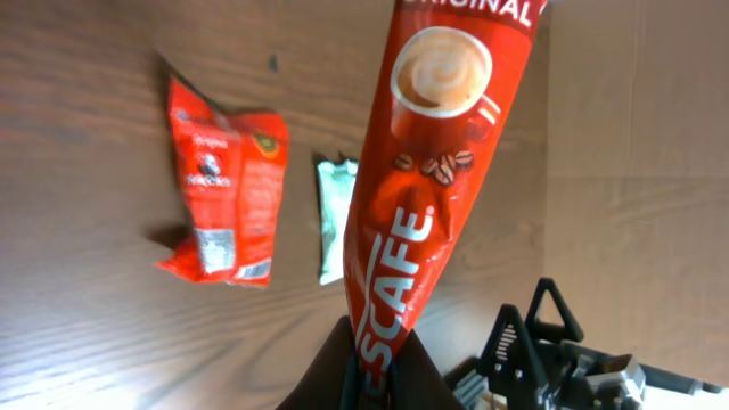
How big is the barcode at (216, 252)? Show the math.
Actual size ~ 3.1 cm
Endpoints: (213, 230), (219, 271)
Size in pixels = sqrt((219 - 213)**2 + (271 - 230)**2) = 41 px
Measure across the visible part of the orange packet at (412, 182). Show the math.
Actual size ~ 2.3 cm
Endpoints: (360, 166), (473, 202)
Size in pixels = sqrt((473 - 360)**2 + (202 - 166)**2) = 119 px
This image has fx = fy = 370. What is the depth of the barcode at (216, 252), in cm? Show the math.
Distance from the camera = focal length * actual size / size in pixels = 370 * 3.1 / 41 = 28.0 cm
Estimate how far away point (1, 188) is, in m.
0.22
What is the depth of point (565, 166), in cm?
85.9
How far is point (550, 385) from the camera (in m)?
0.36
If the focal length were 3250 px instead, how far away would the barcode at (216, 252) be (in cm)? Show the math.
Distance from the camera = focal length * actual size / size in pixels = 3250 * 3.1 / 41 = 245.7 cm
